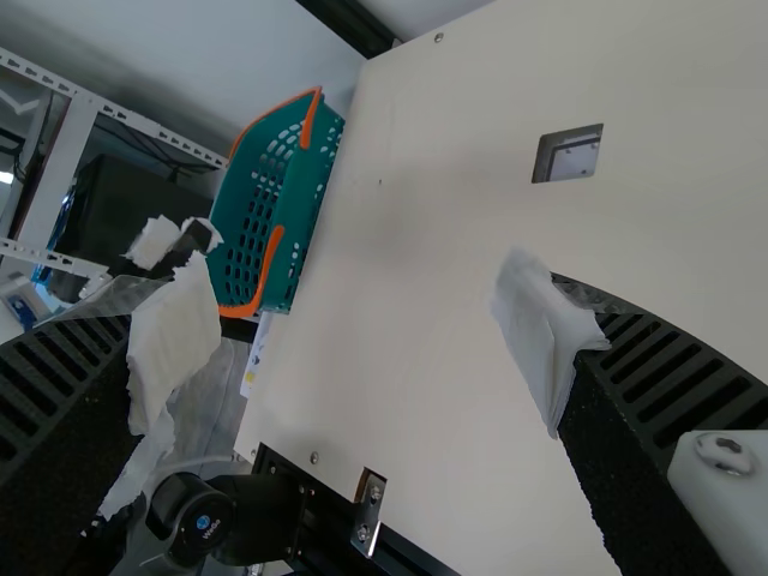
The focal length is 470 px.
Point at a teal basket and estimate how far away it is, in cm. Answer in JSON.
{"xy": [259, 221], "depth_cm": 91.3}
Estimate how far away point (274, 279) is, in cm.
67.6
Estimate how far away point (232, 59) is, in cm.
94.7
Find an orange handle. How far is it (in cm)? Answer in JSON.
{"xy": [244, 311], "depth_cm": 69.7}
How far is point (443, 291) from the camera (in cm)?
49.2
